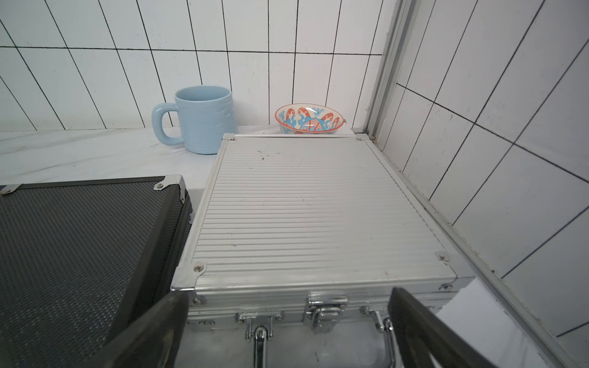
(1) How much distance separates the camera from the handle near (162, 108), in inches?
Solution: 12.5 in
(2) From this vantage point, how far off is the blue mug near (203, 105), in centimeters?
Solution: 31.7 cm
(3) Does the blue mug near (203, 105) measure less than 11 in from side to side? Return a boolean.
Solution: true
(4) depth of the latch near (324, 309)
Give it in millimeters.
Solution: 143 mm
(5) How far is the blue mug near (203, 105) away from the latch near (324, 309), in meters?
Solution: 0.303 m
